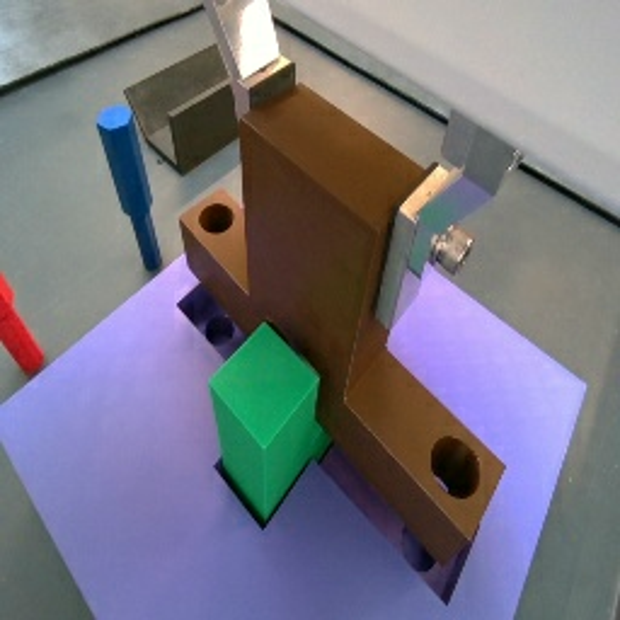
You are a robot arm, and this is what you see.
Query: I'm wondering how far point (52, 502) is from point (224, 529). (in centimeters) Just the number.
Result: 7.9
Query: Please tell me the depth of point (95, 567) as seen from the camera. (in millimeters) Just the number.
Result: 159
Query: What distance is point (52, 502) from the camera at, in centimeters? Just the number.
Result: 17.1
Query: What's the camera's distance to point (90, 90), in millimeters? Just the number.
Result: 445
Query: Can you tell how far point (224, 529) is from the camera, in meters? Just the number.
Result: 0.169
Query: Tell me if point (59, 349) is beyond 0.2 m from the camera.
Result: Yes
